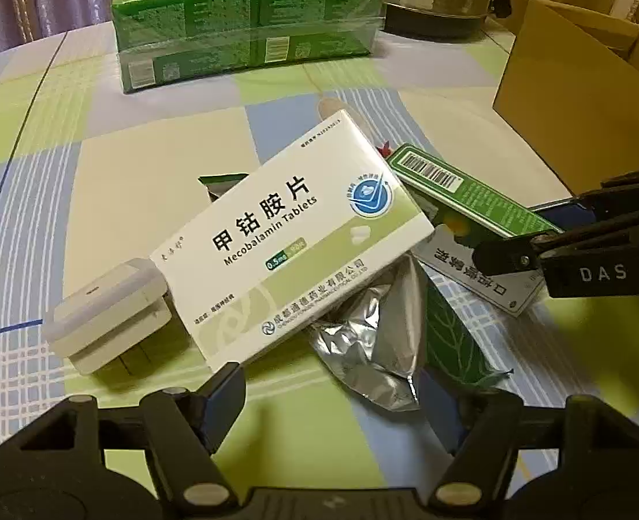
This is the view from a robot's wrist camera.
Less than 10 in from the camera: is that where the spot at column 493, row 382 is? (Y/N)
Y
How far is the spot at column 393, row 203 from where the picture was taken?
7.1 in
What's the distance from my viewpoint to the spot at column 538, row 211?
9.0 in
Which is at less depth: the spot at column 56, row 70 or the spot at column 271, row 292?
The spot at column 271, row 292
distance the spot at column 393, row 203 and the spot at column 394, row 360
2.7 in
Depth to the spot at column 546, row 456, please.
7.5 in
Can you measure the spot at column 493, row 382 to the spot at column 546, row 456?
2.0 in
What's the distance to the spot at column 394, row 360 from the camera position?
7.1 in
